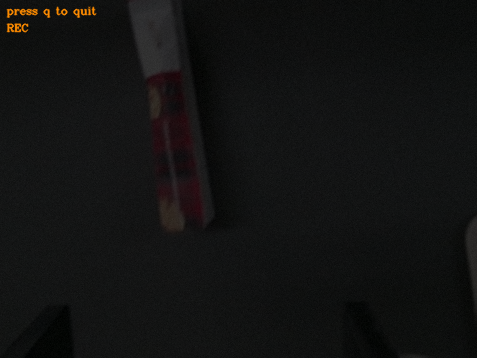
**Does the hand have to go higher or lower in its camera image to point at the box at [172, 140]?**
up

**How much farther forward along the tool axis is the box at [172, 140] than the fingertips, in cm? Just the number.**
27.2

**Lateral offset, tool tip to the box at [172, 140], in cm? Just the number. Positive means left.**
4.6

